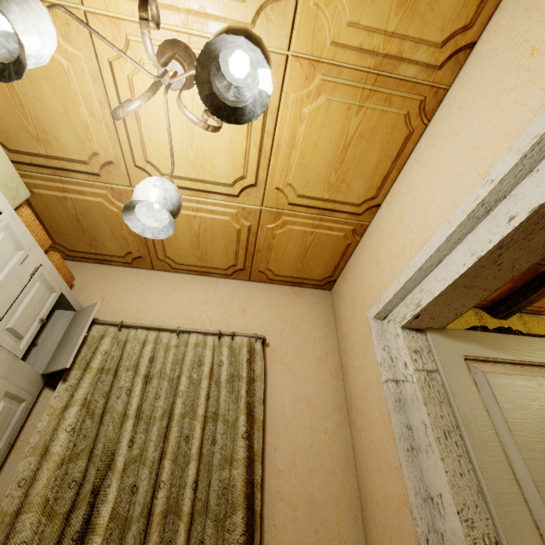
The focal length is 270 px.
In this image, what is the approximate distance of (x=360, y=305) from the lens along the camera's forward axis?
1915mm

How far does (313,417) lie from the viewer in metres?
1.85

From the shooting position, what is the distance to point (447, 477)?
103 centimetres

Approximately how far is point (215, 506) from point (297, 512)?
1.54ft

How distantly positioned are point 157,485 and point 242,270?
150 cm

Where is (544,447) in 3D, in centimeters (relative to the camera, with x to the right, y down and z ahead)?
(112, 72, 112)

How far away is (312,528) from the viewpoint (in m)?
1.50

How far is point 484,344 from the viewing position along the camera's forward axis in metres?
1.40

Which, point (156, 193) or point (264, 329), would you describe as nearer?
point (156, 193)

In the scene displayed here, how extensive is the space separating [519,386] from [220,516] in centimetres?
158

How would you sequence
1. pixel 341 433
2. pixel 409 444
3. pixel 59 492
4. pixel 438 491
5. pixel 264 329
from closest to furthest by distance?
pixel 438 491 < pixel 409 444 < pixel 59 492 < pixel 341 433 < pixel 264 329

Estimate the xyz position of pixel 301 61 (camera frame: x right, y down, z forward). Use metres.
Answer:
(0.13, -0.93, 1.20)

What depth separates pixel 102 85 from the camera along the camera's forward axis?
1.29m

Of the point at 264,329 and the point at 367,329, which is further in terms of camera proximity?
the point at 264,329

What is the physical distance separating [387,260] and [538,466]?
1.07m

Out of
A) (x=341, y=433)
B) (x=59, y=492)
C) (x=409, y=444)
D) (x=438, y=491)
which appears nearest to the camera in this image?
(x=438, y=491)

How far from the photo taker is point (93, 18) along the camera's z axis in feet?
3.62

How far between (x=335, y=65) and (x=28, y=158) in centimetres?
176

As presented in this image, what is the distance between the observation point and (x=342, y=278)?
7.55ft

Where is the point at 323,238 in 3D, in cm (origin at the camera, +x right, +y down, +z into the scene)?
(38, -26, 203)

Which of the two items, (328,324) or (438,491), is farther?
(328,324)

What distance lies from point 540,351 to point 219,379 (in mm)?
1833

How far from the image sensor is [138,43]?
3.82ft
